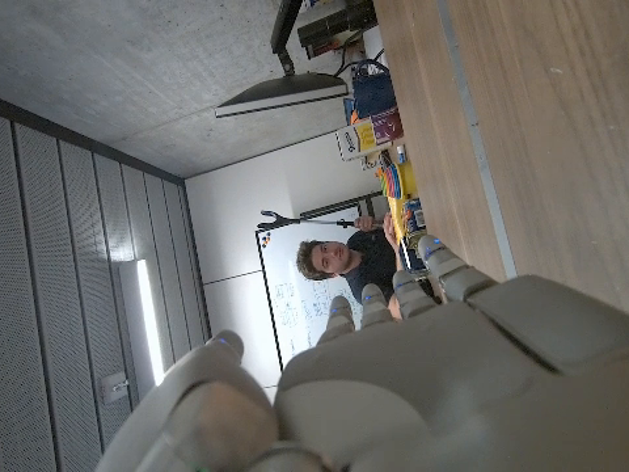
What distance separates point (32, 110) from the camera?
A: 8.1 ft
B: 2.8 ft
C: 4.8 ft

C

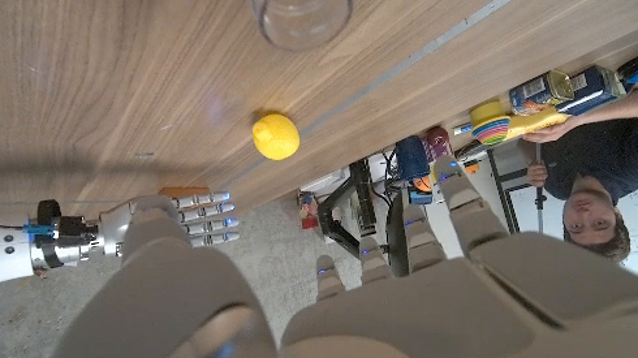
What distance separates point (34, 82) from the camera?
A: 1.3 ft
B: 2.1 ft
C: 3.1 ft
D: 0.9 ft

D

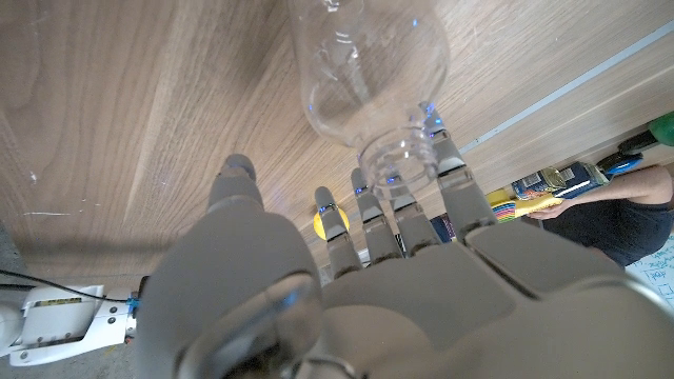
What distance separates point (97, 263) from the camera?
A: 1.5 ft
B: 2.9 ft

A

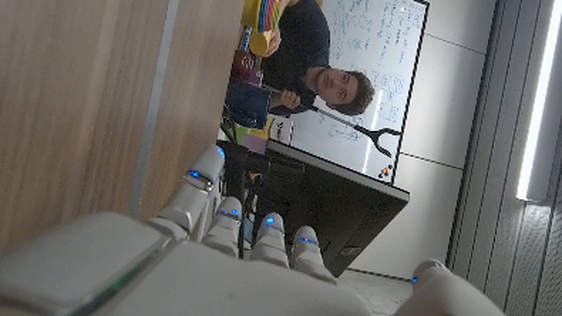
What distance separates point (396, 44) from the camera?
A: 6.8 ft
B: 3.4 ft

A

